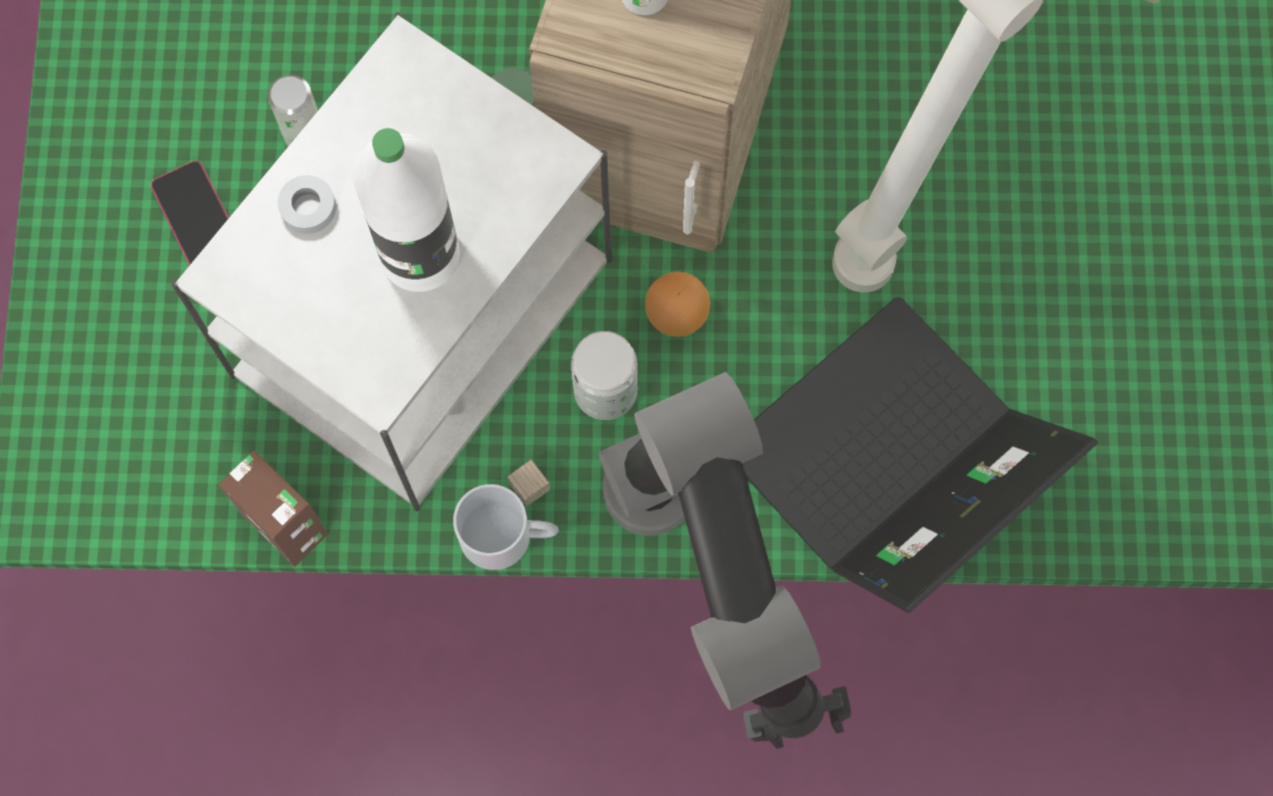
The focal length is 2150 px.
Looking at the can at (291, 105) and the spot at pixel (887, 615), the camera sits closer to the can at (291, 105).
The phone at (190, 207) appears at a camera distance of 2.75 m.
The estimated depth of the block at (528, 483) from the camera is 2.61 m.
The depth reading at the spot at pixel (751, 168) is 2.77 m.
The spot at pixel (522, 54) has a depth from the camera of 2.81 m.
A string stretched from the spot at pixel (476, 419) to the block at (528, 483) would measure 0.11 m.
